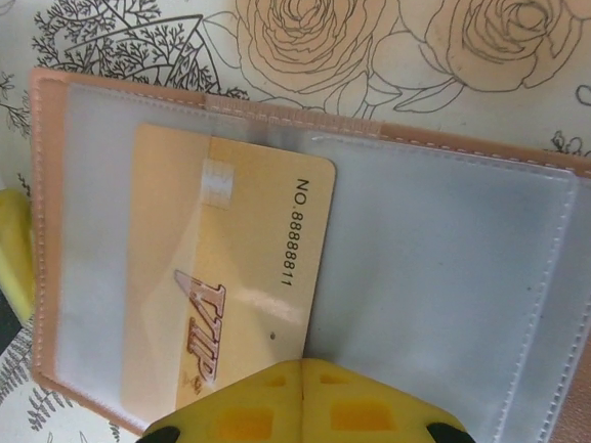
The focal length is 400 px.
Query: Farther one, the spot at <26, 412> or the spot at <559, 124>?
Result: the spot at <26, 412>
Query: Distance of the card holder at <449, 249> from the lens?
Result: 0.082 meters
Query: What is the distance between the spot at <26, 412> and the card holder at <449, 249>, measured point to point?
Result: 0.172 meters
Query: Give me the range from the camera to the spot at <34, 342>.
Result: 0.134 meters
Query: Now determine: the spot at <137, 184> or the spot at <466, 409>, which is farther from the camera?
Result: the spot at <137, 184>
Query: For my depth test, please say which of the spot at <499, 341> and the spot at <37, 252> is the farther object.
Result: the spot at <37, 252>
